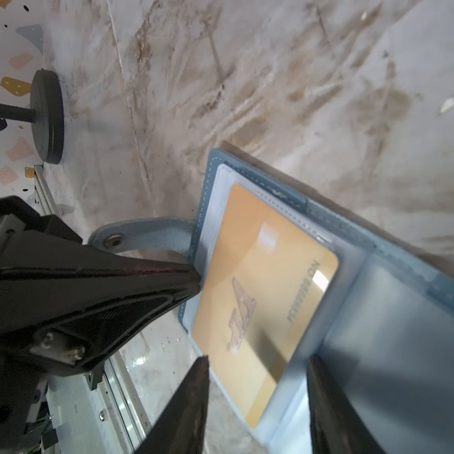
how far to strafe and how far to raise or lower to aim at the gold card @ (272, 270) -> 0.5 centimeters to the right and 3.1 centimeters up.
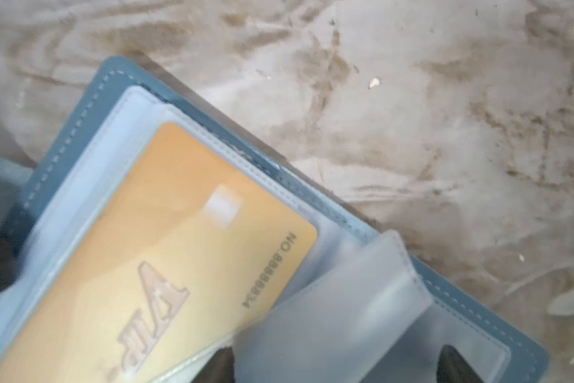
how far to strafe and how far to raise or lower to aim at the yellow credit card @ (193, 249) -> 4.3 centimeters to the left and 2.6 centimeters up.
